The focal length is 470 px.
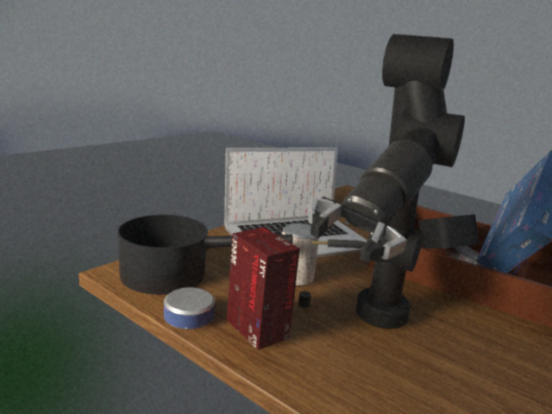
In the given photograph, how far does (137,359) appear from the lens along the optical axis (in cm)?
205.2

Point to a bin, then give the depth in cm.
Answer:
[449,231], 102.9 cm

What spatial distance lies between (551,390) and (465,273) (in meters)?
0.279

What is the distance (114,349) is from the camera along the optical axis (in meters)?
2.098

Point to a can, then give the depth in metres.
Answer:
(189, 308), 0.768 metres

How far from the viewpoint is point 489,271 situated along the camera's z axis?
0.922 m

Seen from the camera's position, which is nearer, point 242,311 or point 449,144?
point 449,144

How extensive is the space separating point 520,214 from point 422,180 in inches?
15.22

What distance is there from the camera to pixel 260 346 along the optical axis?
73.6 centimetres

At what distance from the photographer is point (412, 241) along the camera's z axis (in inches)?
30.75

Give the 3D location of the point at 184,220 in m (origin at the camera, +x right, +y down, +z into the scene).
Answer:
(-0.193, 0.028, 0.988)

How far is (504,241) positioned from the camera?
34.72 inches

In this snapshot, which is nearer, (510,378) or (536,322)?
(510,378)

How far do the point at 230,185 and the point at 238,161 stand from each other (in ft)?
0.206

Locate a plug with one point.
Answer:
[341,243]

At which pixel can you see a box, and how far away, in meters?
[262, 286], 0.704 meters

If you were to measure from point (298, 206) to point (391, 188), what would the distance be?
714 mm

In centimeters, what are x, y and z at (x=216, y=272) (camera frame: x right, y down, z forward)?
(-12.3, 13.4, 97.1)

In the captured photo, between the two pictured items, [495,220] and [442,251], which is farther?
[442,251]

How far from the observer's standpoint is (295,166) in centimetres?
123.5

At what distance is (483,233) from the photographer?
3.904 feet
